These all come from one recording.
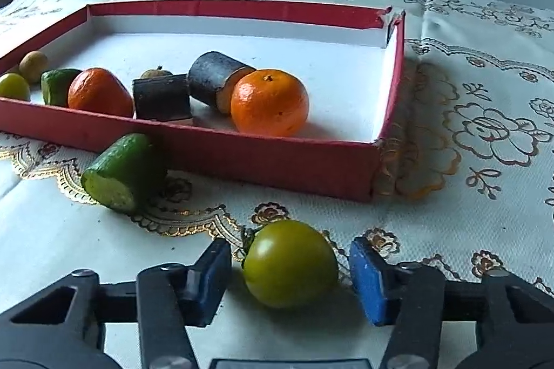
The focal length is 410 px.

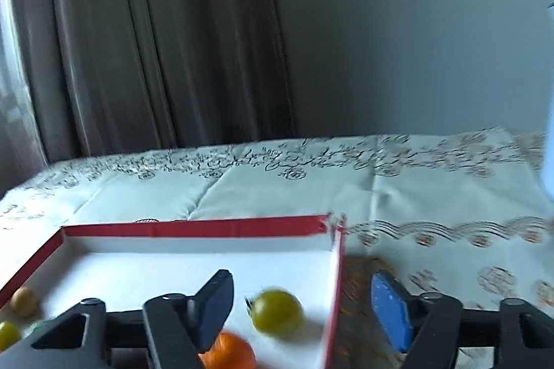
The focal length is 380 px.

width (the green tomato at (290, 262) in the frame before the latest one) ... 3.4 cm
